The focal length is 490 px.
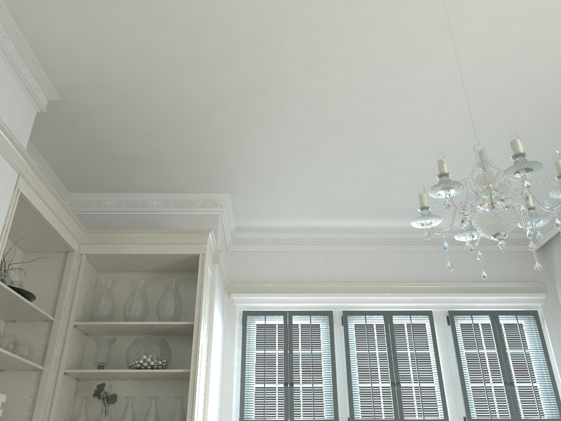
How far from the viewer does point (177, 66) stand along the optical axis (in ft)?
9.58

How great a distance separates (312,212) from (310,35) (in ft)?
7.01

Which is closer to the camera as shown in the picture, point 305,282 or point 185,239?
point 185,239

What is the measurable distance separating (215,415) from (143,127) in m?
2.35

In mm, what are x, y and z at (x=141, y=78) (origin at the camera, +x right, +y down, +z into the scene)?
(-865, -817, 3014)

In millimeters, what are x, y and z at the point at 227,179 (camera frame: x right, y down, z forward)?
(-447, -259, 4065)

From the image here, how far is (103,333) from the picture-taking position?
3664mm

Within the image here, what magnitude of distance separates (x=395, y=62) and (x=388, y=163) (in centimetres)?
109

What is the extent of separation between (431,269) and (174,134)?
9.56ft

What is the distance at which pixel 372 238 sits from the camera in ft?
16.4

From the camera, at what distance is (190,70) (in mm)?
2953

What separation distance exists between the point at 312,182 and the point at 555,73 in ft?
6.30

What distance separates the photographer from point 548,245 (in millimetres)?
4918

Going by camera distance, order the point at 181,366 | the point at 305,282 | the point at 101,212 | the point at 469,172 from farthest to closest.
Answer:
1. the point at 305,282
2. the point at 101,212
3. the point at 469,172
4. the point at 181,366

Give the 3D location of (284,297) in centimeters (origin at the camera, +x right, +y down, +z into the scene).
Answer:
(4, 85, 472)

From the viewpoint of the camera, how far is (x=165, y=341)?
139 inches

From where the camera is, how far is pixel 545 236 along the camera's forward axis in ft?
15.6

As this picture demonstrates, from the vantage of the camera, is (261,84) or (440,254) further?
(440,254)

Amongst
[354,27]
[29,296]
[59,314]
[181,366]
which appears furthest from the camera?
[181,366]

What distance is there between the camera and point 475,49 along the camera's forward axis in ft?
9.23

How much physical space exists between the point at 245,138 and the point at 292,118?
42 cm

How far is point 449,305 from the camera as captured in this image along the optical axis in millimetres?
4728

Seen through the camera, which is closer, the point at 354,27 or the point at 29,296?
the point at 354,27
